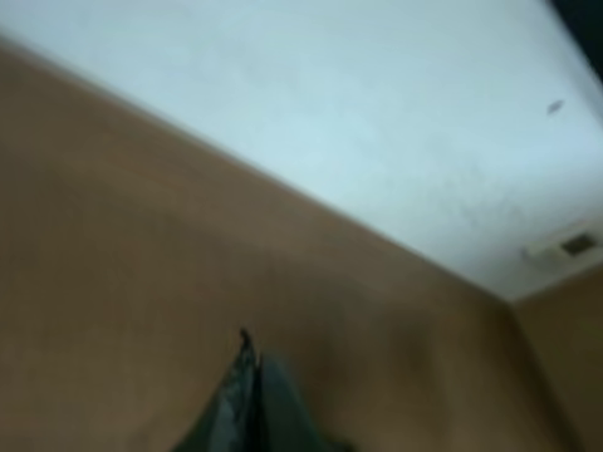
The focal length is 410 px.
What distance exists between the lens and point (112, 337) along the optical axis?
0.32 meters

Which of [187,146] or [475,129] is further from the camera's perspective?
[475,129]

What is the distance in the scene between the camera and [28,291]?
0.29m

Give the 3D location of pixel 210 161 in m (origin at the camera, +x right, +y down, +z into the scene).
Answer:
(-0.125, -0.088, 0.547)

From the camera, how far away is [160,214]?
1.420 feet

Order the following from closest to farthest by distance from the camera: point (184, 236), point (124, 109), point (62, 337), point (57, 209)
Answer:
point (62, 337), point (57, 209), point (184, 236), point (124, 109)

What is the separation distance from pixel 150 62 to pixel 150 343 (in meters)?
0.31

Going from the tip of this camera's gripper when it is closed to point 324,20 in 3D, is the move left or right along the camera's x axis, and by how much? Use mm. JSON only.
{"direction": "right", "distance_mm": 35}

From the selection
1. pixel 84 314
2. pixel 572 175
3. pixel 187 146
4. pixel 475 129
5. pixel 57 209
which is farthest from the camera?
pixel 572 175

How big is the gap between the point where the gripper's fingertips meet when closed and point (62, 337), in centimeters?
26.8

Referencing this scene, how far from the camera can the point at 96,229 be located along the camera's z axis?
0.37 metres

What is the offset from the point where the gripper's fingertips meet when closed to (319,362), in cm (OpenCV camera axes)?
(3.0, 12.4, 38.2)

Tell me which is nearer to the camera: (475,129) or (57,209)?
(57,209)

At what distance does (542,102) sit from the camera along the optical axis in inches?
23.48

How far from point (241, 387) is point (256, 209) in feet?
1.62

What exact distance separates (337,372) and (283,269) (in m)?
0.14

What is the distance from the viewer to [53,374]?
0.901ft

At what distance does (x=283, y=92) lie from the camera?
1.688 feet

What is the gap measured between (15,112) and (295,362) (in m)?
0.39

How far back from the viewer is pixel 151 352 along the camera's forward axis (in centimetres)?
33.7

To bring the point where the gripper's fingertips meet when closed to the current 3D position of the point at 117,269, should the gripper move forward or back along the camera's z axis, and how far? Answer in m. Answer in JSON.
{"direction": "forward", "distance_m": 0.264}

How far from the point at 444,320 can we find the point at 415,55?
1.557 ft

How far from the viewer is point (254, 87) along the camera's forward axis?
50.1 cm

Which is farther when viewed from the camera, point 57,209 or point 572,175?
point 572,175

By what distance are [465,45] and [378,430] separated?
46.8cm

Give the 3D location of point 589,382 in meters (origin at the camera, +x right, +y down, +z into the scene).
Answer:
(0.629, 0.343, 0.946)

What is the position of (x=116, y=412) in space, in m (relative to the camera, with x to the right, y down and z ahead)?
(-0.138, 0.139, 0.291)
